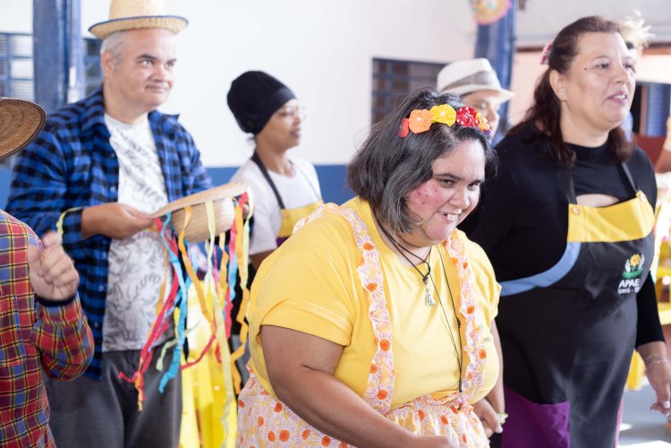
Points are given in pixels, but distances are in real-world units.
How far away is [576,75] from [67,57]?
288 cm

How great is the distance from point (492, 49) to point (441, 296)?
6.14m

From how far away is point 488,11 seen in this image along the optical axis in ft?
25.2

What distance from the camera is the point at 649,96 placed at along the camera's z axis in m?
8.44

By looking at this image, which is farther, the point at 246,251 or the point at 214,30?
the point at 214,30

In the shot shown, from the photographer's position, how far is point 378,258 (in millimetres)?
1705

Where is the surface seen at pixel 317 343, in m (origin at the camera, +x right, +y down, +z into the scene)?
(-0.04, 0.24, 1.57)

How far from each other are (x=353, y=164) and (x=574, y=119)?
866mm

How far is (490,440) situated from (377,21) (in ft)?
22.0

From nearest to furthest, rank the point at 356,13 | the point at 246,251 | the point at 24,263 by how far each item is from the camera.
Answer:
1. the point at 24,263
2. the point at 246,251
3. the point at 356,13

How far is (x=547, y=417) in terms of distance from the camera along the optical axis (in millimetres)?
2252

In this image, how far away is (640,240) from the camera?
2.30 metres

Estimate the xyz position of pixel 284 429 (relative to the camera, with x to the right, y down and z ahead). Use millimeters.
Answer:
(-111, 452, 1707)

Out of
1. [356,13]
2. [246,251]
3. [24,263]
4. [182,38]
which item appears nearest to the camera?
[24,263]

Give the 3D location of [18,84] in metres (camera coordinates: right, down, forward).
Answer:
(-2.27, -1.00, 5.55)

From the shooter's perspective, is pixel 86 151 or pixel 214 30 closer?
pixel 86 151

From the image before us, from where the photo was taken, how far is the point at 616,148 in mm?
2396

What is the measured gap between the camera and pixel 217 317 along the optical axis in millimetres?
2619

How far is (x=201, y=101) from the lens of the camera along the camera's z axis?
6742mm

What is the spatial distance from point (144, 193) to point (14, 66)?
3387 millimetres

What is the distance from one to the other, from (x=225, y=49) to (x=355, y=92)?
184cm

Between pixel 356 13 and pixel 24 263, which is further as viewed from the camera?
pixel 356 13

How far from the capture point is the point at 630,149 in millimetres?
2432
